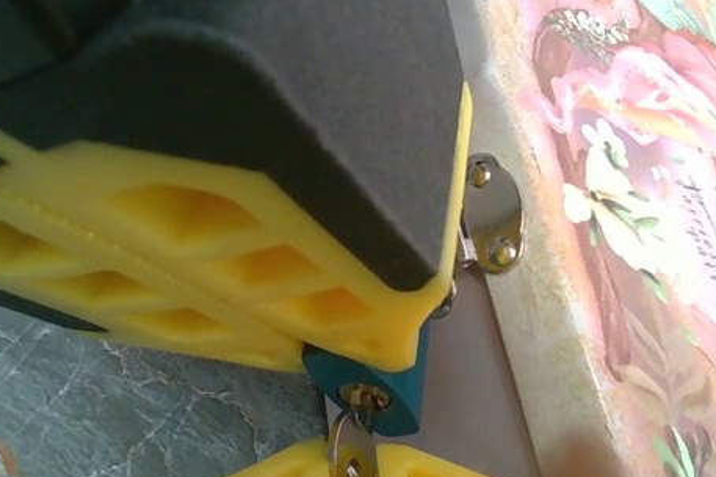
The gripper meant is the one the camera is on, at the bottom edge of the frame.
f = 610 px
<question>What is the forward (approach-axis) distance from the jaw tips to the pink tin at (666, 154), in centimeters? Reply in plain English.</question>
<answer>The forward distance from the fingertips along the approach axis to the pink tin at (666, 154) is 6.8 cm.</answer>
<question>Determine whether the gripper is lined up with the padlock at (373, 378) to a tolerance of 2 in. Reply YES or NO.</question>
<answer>YES</answer>
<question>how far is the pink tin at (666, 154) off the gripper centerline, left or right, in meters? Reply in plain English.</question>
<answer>The side-to-side move that centers the gripper on the pink tin at (666, 154) is 0.071 m right.</answer>
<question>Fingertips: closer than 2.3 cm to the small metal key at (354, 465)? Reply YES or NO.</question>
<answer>YES</answer>
